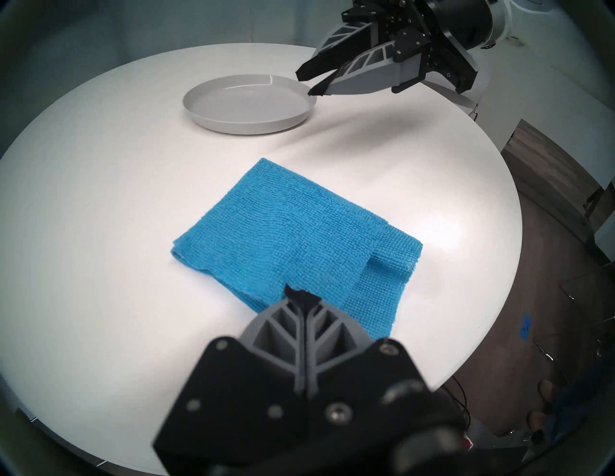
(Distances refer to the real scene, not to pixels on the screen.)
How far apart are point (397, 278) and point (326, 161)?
0.503 feet

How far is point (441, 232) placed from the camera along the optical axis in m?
0.203

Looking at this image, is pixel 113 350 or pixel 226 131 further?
pixel 226 131

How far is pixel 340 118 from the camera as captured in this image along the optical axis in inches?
12.88

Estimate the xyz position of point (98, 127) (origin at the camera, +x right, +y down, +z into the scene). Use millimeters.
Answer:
(-296, -154, 275)

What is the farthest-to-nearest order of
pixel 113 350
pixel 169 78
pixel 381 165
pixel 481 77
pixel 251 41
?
pixel 481 77
pixel 251 41
pixel 169 78
pixel 381 165
pixel 113 350

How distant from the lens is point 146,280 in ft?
0.494

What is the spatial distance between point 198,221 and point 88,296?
0.095m

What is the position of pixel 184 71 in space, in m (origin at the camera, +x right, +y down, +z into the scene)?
(-0.252, -0.341, 0.429)

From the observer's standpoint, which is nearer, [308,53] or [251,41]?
[308,53]

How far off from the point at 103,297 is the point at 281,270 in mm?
125

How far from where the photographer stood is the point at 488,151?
32.2 cm

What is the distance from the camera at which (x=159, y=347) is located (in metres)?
0.126

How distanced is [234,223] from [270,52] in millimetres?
605

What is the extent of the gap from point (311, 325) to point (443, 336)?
0.367 feet

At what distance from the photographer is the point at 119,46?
53.8 centimetres

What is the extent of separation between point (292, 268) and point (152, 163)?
7.90 inches

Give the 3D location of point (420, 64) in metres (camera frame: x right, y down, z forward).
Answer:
(0.090, -0.135, 0.162)

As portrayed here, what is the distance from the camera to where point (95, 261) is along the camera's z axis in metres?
0.154

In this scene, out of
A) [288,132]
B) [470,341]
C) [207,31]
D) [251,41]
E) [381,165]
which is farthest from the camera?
[251,41]

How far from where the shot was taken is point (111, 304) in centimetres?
13.7

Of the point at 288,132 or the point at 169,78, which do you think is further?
the point at 169,78

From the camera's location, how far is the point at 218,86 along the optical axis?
0.345m
